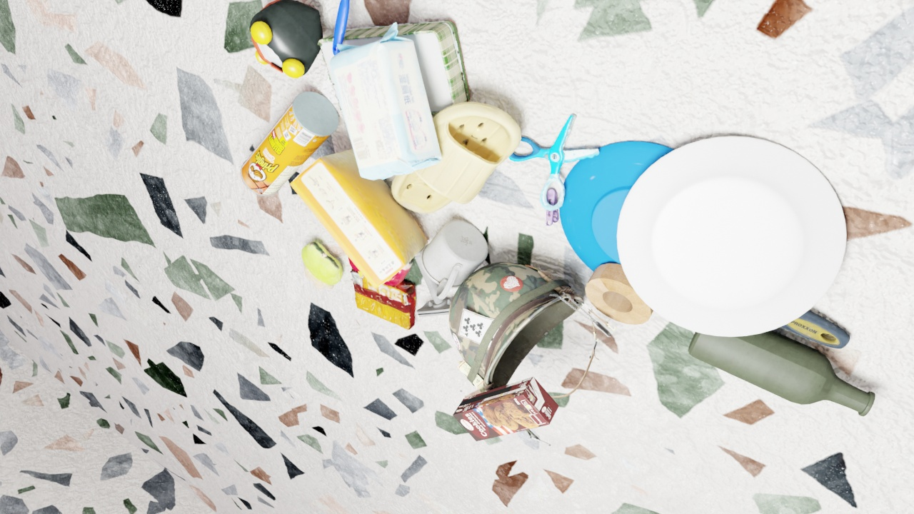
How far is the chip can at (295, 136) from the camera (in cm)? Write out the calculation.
Opposite edges: (328, 99), (247, 184)
Real size across the line of sight: about 19.0 cm
Apparent size = sqrt((328 - 247)^2 + (184 - 99)^2) = 117 px
Focal length: about 660 px
Distance = focal length * real size / apparent size = 660 * 19.0 / 117 = 107.2 cm
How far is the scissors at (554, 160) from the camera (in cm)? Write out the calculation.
Opposite edges: (521, 138), (564, 198)
Real size across the line of sight: about 9.6 cm
Apparent size = sqrt((564 - 521)^2 + (198 - 138)^2) = 74 px
Distance = focal length * real size / apparent size = 660 * 9.6 / 74 = 85.6 cm
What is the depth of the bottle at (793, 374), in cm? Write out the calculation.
Opposite edges: (695, 334), (869, 411)
Real size across the line of sight: about 23.4 cm
Apparent size = sqrt((869 - 695)^2 + (411 - 334)^2) = 190 px
Distance = focal length * real size / apparent size = 660 * 23.4 / 190 = 81.3 cm
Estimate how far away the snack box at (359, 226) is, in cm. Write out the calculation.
Opposite edges: (318, 159), (404, 267)
Real size across the line of sight: about 20.8 cm
Apparent size = sqrt((404 - 318)^2 + (267 - 159)^2) = 138 px
Distance = focal length * real size / apparent size = 660 * 20.8 / 138 = 99.5 cm
